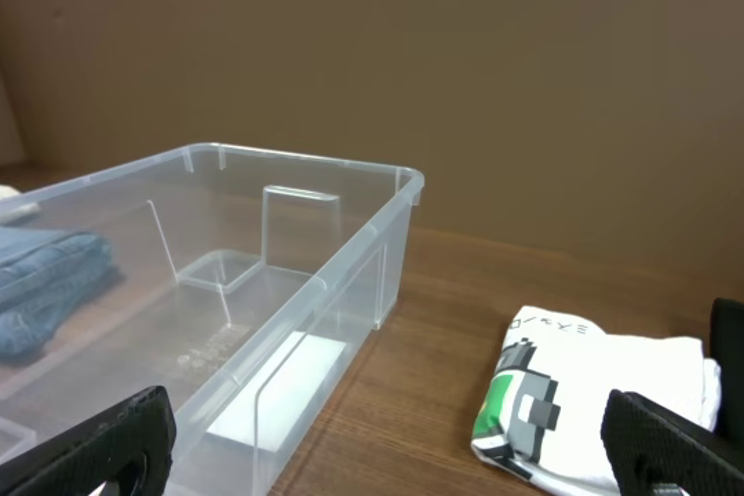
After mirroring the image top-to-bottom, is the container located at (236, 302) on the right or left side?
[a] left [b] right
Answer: [a]
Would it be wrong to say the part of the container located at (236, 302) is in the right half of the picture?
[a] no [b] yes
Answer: [b]
